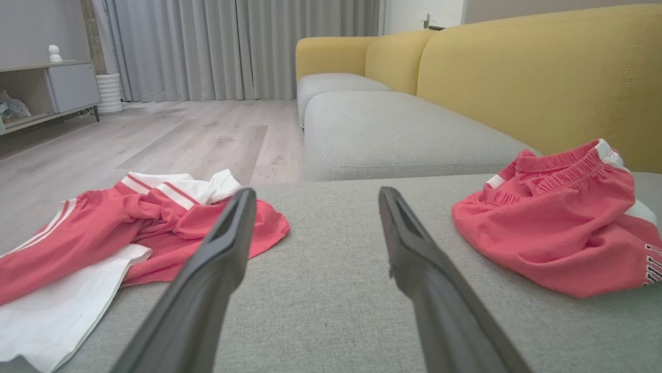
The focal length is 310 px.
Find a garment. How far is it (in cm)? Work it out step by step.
Position in the image: (555, 220)
Edge pixels: (513, 161), (617, 289)
Apparent size = √((617 - 513)² + (289 - 161)²) = 165 px
True size ≈ 15.5 cm
Depth = focal length · true size / apparent size = 310 · 15.5 / 165 = 29.1 cm
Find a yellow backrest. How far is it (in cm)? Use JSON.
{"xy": [573, 77], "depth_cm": 72.7}
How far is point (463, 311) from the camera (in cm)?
6.4
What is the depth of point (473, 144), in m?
0.746
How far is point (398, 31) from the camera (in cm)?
284.6
